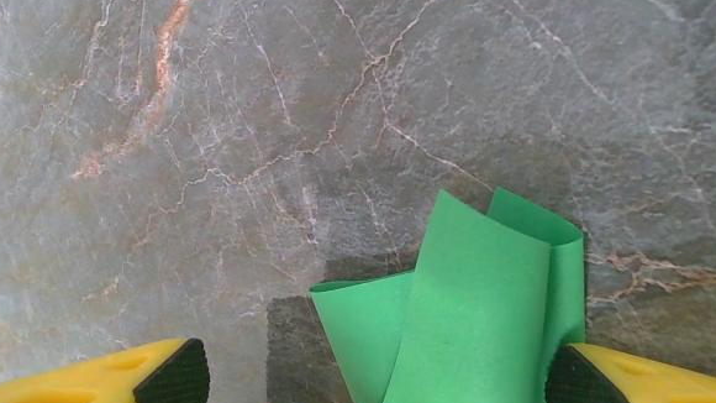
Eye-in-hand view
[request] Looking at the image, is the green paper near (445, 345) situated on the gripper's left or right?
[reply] Right.
